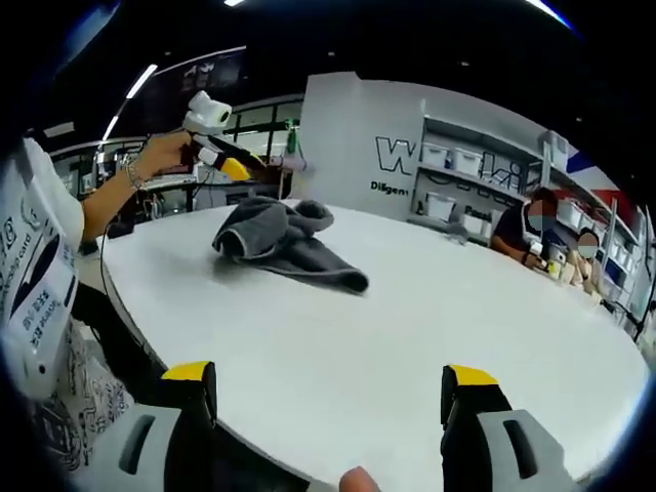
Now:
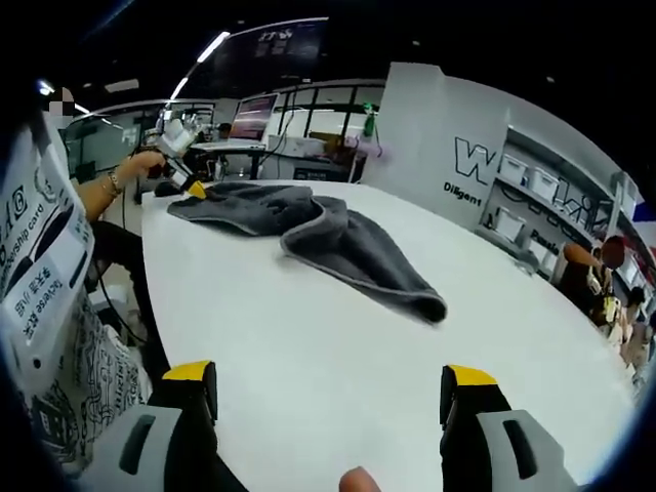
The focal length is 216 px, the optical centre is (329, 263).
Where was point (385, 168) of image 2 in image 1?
[312, 180]
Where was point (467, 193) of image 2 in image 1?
[394, 187]
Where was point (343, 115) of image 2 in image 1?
[267, 134]
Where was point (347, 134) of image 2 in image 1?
[272, 153]
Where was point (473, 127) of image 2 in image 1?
[391, 124]
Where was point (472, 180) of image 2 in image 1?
[396, 174]
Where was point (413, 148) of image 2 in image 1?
[336, 155]
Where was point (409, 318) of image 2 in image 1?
[337, 290]
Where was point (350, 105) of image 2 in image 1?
[272, 123]
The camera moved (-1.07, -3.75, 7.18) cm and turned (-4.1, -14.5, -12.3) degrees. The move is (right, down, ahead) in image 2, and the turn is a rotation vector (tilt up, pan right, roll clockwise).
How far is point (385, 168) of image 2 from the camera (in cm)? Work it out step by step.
Match in image 1: (312, 180)
Lens distortion: too large to triangulate
Estimated depth ≈ 258.5 cm
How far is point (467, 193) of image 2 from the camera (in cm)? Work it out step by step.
Match in image 1: (394, 187)
Lens distortion: too large to triangulate
Estimated depth ≈ 206.6 cm
